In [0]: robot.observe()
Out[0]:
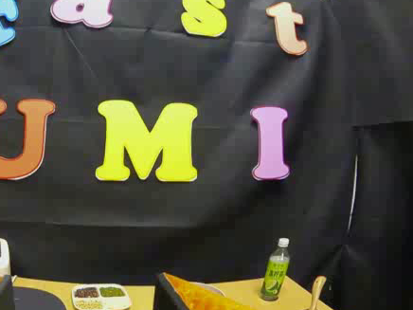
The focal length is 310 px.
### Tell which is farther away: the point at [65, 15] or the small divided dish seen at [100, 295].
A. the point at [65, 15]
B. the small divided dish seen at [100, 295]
A. the point at [65, 15]

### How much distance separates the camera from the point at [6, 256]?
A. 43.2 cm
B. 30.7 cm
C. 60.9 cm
C. 60.9 cm

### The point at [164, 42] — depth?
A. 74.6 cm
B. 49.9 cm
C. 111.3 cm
C. 111.3 cm

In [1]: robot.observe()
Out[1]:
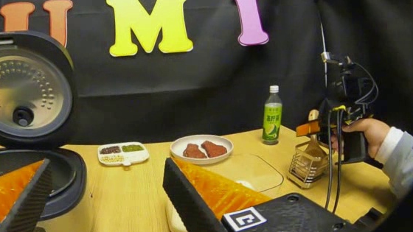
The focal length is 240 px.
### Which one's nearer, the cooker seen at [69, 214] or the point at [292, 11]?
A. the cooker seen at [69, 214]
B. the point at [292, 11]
A. the cooker seen at [69, 214]

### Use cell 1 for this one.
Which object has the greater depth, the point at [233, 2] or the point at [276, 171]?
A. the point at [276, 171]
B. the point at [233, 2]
B. the point at [233, 2]

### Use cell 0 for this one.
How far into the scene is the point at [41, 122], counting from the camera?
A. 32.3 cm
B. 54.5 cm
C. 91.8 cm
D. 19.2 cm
C. 91.8 cm

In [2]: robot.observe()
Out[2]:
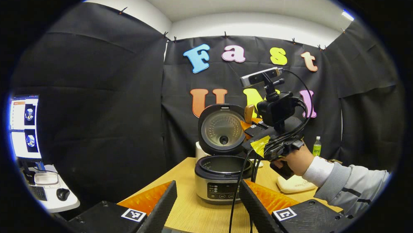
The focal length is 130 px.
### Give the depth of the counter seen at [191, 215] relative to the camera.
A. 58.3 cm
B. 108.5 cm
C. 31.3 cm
C. 31.3 cm

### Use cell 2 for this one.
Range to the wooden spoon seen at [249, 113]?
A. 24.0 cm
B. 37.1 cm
B. 37.1 cm

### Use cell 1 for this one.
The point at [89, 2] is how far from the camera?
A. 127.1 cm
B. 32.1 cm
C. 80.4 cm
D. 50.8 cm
C. 80.4 cm

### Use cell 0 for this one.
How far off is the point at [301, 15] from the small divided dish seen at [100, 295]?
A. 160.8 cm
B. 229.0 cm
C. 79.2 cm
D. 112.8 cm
A. 160.8 cm

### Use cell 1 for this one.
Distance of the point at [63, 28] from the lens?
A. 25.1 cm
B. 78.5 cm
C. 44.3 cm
B. 78.5 cm

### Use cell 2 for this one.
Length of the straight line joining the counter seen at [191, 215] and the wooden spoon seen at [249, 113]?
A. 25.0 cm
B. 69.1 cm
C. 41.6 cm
C. 41.6 cm

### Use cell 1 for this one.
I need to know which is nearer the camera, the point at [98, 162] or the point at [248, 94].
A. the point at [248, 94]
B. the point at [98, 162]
B. the point at [98, 162]

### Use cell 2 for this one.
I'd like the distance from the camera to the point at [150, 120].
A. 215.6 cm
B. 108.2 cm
B. 108.2 cm

